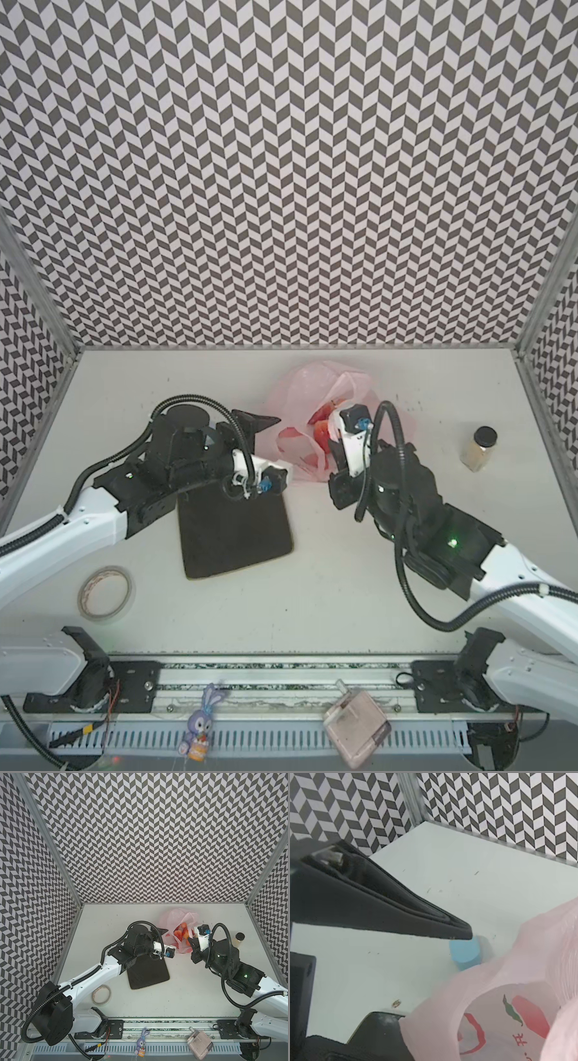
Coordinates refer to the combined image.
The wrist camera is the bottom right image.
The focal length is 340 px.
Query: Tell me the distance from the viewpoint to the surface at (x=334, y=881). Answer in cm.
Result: 14.5 cm
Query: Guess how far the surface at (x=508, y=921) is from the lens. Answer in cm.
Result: 54.0 cm
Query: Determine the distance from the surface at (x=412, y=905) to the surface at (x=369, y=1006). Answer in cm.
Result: 34.5 cm
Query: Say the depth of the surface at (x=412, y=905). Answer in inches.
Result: 6.9 in
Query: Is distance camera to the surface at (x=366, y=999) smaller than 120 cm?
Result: Yep
